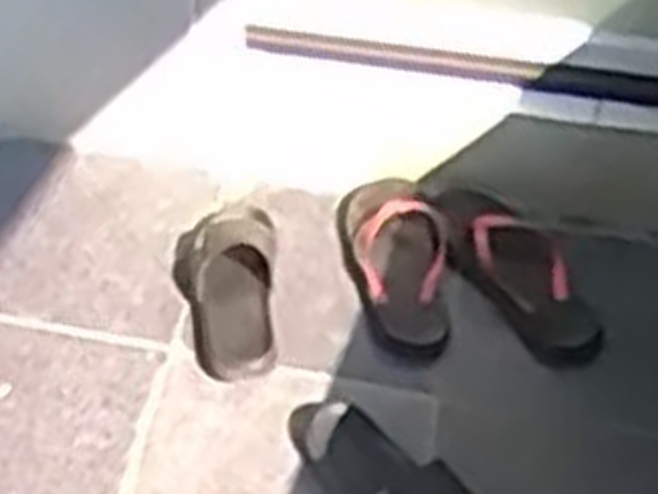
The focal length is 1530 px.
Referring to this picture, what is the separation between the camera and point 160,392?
1.65 meters

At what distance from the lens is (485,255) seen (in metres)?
1.80

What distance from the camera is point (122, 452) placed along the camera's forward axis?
1591mm

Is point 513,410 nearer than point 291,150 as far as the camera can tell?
Yes

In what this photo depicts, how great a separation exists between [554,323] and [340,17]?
430 mm

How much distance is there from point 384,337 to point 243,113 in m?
0.35

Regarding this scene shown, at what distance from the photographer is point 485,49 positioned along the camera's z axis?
1760 mm

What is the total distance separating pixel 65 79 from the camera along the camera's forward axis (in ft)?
6.15

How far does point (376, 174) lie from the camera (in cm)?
188.5

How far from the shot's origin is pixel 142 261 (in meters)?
1.79

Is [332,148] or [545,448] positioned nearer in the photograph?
[545,448]

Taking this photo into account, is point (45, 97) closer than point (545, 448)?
No

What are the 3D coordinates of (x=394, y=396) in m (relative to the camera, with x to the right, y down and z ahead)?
(0.070, 0.159, 1.655)

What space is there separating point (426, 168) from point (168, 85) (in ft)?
1.10

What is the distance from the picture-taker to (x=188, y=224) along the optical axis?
1.84m

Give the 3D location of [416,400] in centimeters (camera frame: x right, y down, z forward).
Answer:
(9.3, 16.2, 163.8)

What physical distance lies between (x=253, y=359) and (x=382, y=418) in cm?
15.1

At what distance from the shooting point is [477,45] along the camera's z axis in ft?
5.77

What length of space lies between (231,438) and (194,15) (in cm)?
49.6

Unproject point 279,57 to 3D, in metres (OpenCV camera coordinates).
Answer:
(-0.059, -0.228, 1.832)

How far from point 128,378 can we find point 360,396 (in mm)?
252
